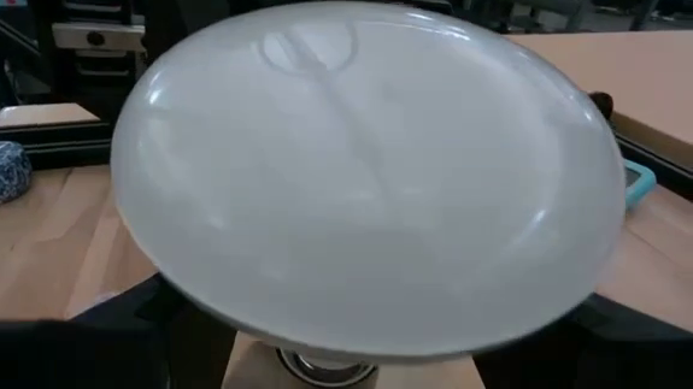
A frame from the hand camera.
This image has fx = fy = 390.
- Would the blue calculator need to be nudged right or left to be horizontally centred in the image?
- left
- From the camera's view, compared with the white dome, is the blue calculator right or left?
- right
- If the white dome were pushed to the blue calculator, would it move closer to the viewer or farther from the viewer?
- farther
